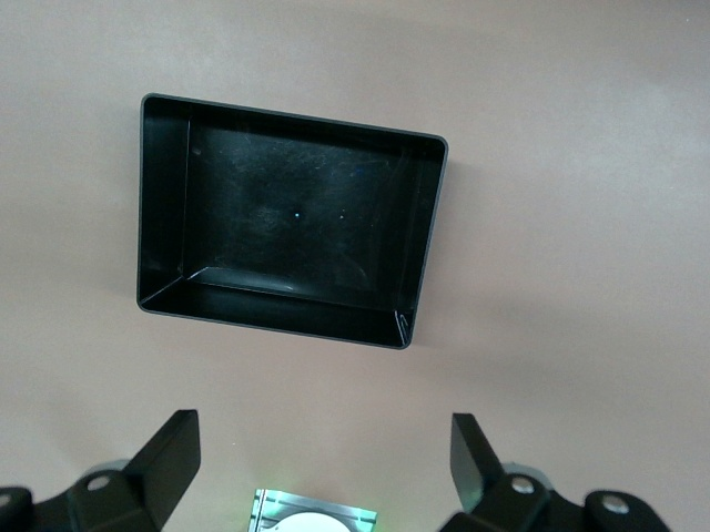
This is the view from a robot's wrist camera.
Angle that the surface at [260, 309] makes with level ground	87 degrees
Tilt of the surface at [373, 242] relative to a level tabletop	0 degrees
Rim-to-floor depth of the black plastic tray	0.09 m
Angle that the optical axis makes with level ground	76 degrees
